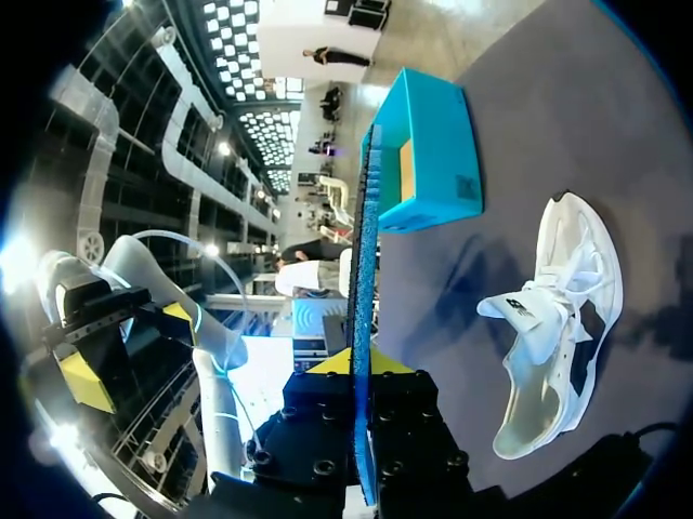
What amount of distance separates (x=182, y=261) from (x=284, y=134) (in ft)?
16.24

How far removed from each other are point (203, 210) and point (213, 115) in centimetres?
299.8

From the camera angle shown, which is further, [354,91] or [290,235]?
[290,235]

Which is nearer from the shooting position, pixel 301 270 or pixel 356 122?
pixel 301 270

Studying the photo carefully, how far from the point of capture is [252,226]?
274.02 inches

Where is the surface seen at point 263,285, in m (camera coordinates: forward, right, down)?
(6.813, -3.142, 0.643)

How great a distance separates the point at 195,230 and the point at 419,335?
6.90 metres

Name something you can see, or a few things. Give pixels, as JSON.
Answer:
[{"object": "insole", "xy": [362, 261]}, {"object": "shoe", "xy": [557, 325]}]

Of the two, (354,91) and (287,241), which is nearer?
(354,91)

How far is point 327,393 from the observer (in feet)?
0.23

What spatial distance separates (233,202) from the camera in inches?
257.73

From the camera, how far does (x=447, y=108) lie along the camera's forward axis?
1.102 feet

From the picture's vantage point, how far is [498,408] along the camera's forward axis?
0.909 ft

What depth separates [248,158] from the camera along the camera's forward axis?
6.59 metres

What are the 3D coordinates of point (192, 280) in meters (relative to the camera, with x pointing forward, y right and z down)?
(5.224, -4.872, 0.421)

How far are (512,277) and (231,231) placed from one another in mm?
7965

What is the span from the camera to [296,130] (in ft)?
19.71

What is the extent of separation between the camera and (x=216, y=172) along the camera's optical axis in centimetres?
566.7
